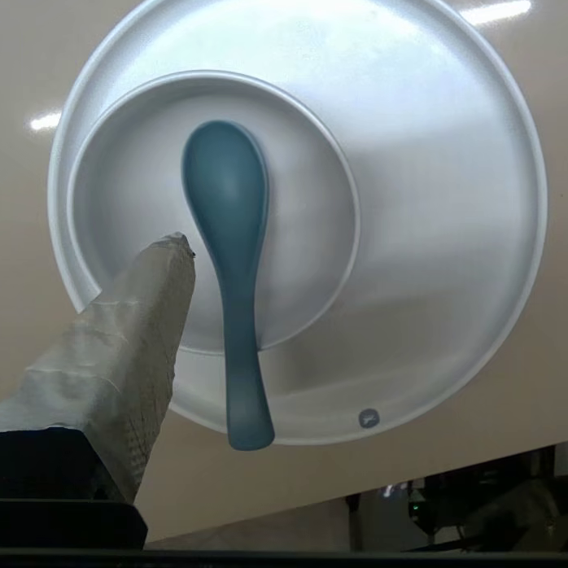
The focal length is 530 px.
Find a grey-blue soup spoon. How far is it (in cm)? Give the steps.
Pixel: (230, 250)
Endpoints: (214, 120), (272, 440)
Size in the image = √((272 − 214)² + (440 − 120)²) = 325 px
Physical size ≈ 14.5 cm
Depth = focal length × physical size ÷ size in the image = 530 × 14.5 ÷ 325 = 23.6 cm
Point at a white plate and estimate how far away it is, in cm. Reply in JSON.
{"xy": [445, 186], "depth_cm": 28.0}
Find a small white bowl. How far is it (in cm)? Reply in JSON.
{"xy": [300, 225], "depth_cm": 27.5}
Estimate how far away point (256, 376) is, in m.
0.22
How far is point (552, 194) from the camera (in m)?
0.29
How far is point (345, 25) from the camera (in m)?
0.25
